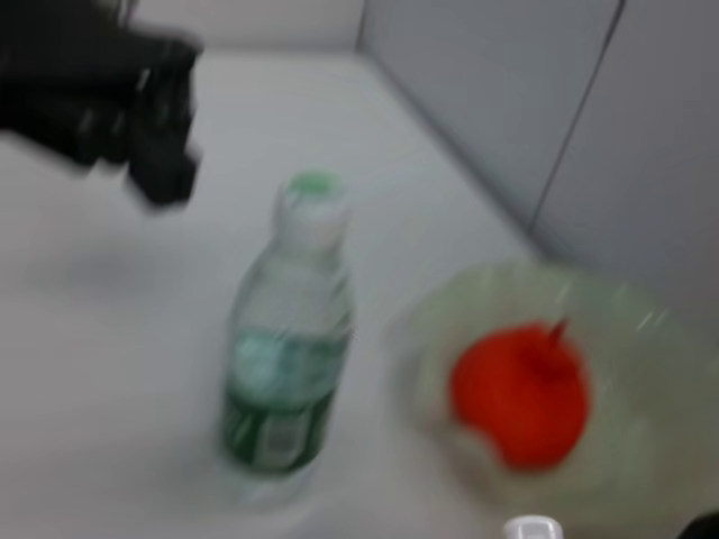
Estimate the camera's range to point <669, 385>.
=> 46 cm
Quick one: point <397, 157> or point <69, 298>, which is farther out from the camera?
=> point <397, 157>
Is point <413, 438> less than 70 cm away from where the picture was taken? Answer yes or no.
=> yes
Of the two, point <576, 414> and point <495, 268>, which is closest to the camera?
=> point <576, 414>
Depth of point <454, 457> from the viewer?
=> 42 cm
